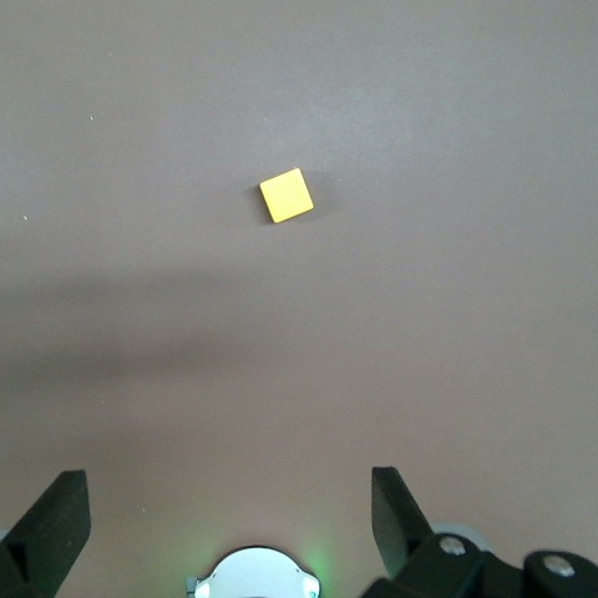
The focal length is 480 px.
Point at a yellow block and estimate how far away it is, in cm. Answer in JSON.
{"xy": [285, 192], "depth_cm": 56.3}
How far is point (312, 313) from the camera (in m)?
0.643
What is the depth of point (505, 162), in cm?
60.2
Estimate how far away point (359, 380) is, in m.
0.665
